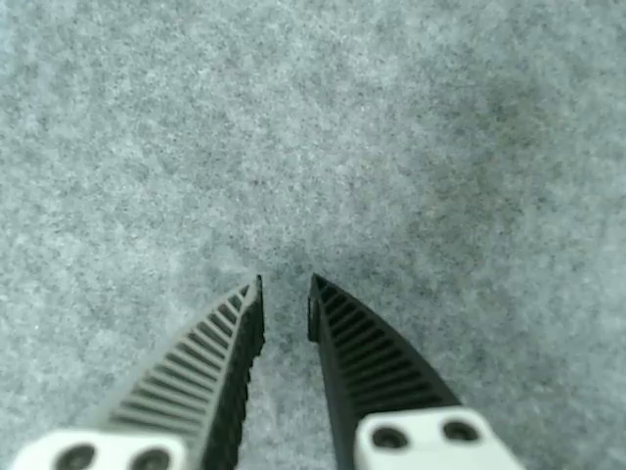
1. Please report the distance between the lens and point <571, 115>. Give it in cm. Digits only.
14.4
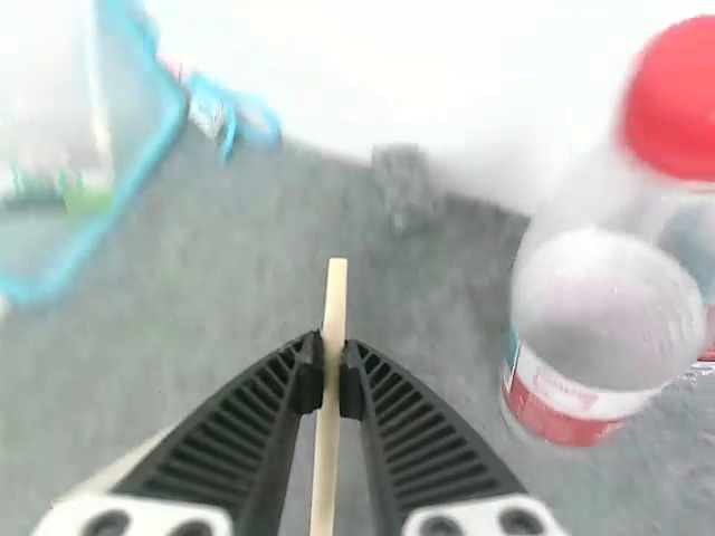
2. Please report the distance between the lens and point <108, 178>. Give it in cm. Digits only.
41.6
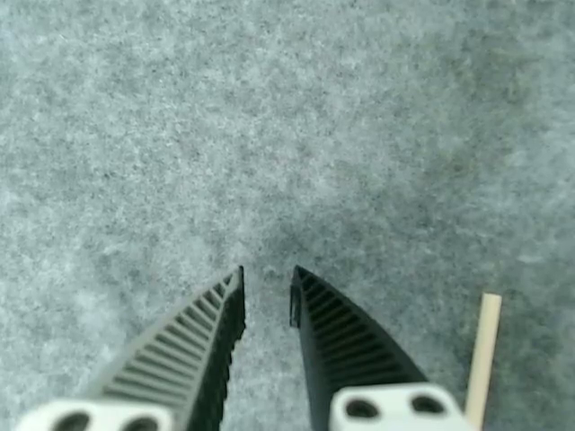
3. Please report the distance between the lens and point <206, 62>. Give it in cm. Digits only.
14.5
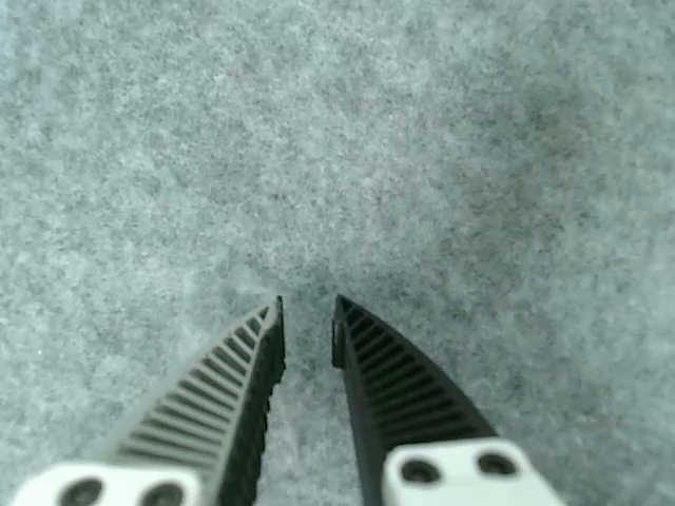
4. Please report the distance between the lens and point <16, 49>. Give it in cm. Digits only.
13.4
